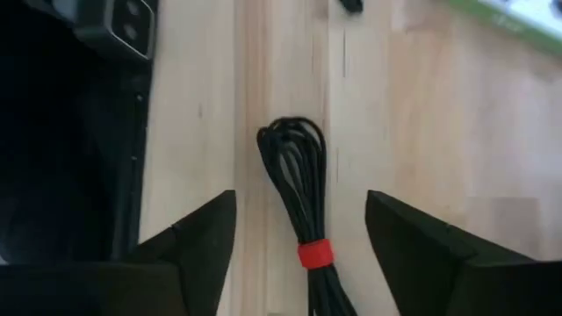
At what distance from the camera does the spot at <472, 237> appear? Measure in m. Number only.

0.069

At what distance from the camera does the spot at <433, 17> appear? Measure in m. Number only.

0.208

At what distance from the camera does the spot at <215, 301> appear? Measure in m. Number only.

0.081

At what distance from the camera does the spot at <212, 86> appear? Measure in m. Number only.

0.220

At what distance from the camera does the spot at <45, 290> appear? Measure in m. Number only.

0.036

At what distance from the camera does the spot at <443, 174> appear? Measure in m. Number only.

0.191

